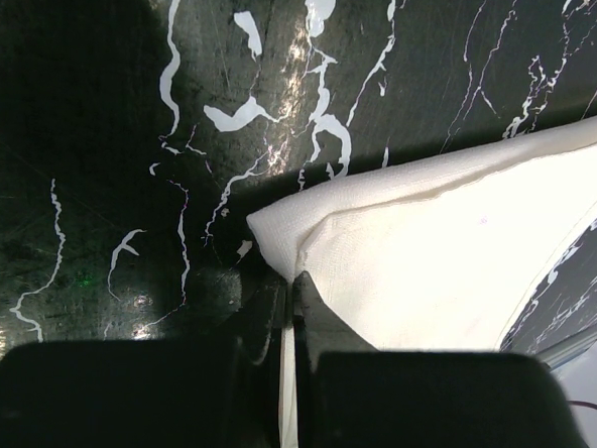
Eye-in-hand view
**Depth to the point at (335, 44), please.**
roughly 10.6 cm

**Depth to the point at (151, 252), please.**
roughly 11.7 cm

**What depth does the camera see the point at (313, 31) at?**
roughly 10.0 cm

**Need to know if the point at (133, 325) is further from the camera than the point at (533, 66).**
no

